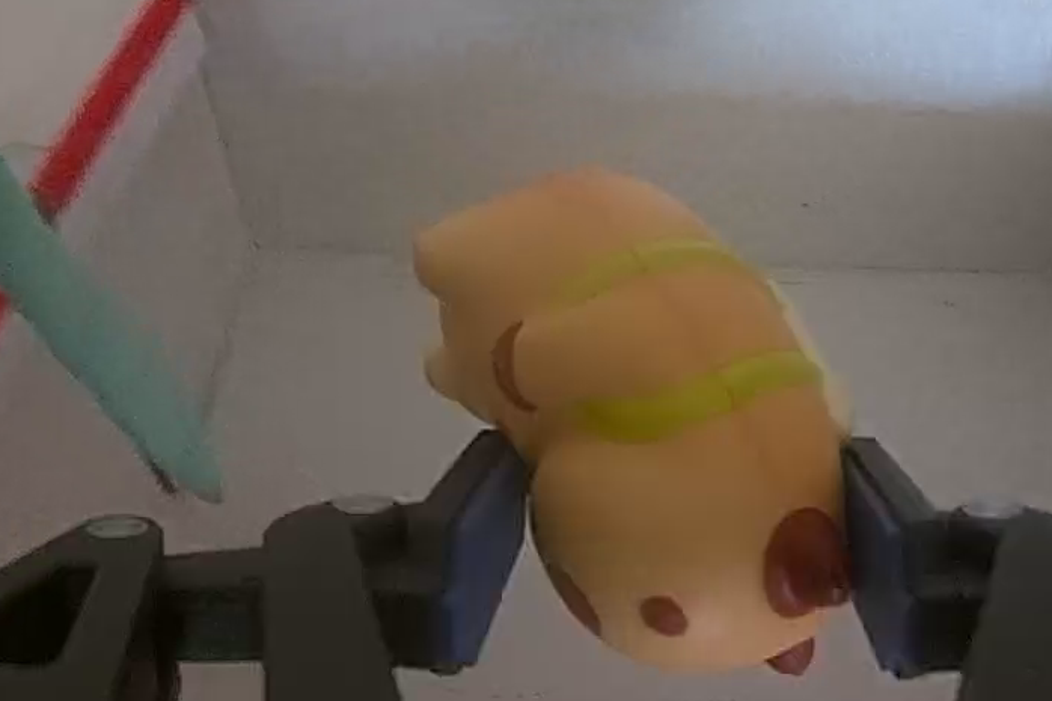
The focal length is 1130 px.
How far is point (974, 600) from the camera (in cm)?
9.9
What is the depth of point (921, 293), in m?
0.349
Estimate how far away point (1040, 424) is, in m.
0.311
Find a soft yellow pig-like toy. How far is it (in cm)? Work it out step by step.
Position in the image: (651, 380)
Edge pixels: (532, 500), (799, 337)
Span in pixels = sqrt((799 - 532)**2 + (500 - 337)**2) = 313 px
True span ~ 3.8 cm
Depth = focal length * true span / span in pixels = 1130 * 3.8 / 313 = 13.7 cm
